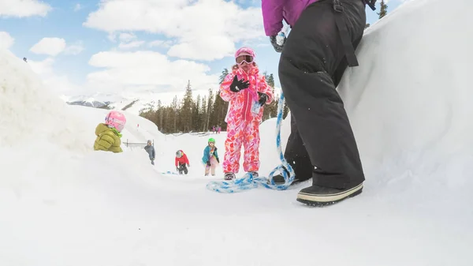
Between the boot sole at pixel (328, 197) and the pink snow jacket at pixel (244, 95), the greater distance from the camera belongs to the pink snow jacket.
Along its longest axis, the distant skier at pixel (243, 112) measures 1.17 meters.
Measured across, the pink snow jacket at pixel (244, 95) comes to 0.45 meters.
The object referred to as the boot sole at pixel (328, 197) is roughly 0.29 meters long.
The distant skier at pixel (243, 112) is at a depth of 3.39 meters.
